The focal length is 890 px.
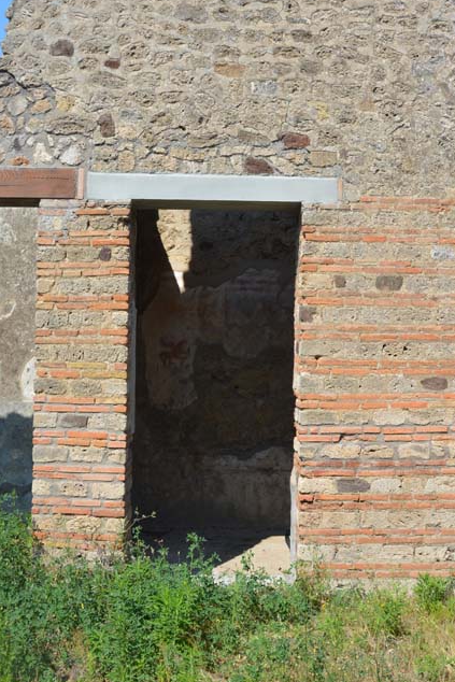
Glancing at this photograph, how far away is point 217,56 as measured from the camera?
626cm

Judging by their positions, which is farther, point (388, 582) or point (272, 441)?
point (272, 441)

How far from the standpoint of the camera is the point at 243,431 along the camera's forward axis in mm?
9676

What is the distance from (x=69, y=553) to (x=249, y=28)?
3.83 metres

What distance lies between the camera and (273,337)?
31.8ft

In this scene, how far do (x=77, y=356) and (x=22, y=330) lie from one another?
3784 millimetres

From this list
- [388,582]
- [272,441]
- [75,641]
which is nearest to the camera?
[75,641]

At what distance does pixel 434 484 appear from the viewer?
6220mm

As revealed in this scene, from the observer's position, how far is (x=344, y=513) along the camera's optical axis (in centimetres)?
619

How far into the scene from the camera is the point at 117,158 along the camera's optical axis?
623 centimetres

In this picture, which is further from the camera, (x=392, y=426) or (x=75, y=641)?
(x=392, y=426)

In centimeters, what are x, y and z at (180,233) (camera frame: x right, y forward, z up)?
(-54, 998, 121)

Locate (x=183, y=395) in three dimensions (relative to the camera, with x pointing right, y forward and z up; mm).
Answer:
(-480, 9802, -586)

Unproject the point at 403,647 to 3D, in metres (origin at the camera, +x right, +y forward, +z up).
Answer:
(1.01, 5.25, -1.74)

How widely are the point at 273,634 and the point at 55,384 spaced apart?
2.20 m

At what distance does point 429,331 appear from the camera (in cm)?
622

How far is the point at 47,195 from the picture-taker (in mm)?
6211

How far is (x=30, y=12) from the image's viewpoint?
6.26 metres

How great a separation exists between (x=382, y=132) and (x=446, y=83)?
0.62 metres

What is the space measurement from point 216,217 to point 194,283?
77cm

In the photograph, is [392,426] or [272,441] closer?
[392,426]

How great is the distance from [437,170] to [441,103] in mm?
501

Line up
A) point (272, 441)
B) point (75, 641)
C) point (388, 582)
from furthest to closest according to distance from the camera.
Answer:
point (272, 441), point (388, 582), point (75, 641)
